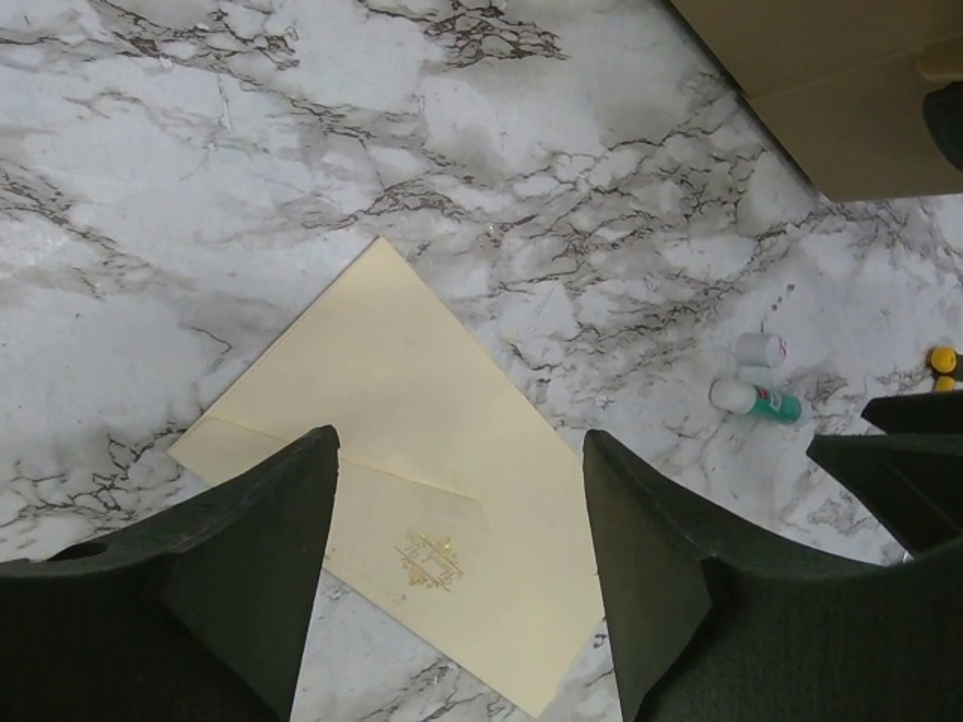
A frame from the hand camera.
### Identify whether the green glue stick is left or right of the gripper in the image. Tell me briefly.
Right, I think.

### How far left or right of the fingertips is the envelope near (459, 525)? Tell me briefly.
0.5 cm to the left or so.

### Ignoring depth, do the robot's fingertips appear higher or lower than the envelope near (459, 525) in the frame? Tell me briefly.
The robot's fingertips are higher in the frame.

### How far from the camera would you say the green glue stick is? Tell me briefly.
Looks like 33.8 cm.

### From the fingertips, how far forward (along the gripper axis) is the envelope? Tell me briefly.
3.4 cm ahead.

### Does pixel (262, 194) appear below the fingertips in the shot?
No.

